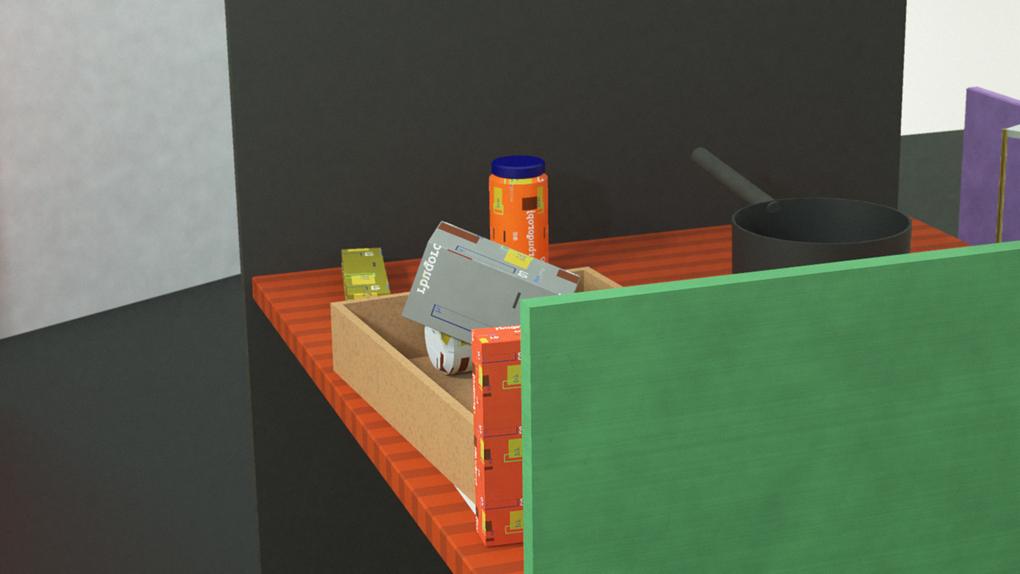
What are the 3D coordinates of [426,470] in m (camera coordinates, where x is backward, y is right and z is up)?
(-1.757, -0.077, -0.169)

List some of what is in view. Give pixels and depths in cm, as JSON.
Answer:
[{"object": "box", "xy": [363, 273], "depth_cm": 224.0}]

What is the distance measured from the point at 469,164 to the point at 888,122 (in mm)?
599

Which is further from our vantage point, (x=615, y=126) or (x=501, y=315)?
(x=615, y=126)

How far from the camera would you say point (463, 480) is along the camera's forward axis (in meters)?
1.698

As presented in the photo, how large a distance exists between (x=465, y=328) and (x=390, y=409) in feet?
0.391

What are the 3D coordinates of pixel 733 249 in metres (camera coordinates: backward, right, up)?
(-2.141, 0.251, 0.042)

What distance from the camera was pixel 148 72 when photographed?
17.103 ft

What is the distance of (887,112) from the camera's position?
2.590 meters

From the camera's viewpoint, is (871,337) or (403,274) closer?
(871,337)

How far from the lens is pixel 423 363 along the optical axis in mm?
2030

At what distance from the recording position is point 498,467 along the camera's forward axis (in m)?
1.574

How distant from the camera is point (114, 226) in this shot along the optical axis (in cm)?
523.0

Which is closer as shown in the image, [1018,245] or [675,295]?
[675,295]

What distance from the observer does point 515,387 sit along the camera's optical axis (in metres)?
1.557

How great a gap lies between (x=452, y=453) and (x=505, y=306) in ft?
0.760

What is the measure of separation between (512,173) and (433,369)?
345 millimetres

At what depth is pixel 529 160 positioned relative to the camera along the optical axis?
229.0 cm
